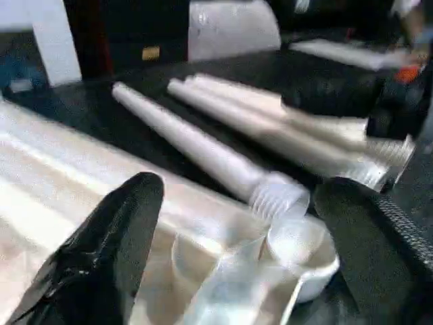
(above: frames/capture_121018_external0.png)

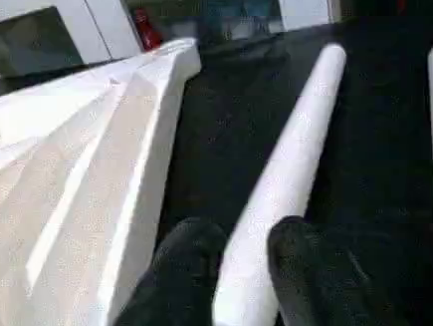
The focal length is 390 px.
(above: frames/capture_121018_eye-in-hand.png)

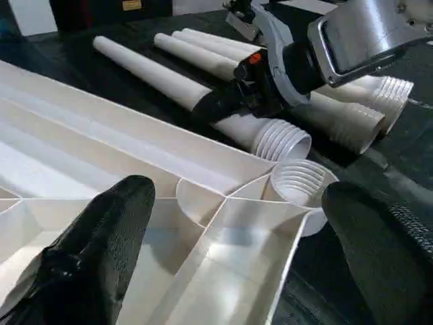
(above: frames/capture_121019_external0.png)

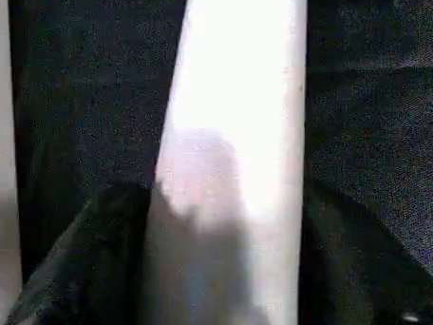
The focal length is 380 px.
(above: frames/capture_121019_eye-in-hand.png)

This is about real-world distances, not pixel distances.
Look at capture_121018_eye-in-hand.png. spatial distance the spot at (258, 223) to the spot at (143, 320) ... 14.5 centimeters
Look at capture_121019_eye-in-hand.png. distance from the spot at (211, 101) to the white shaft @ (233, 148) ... 1.3 centimeters
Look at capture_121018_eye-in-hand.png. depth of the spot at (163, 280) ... 8.3 centimeters
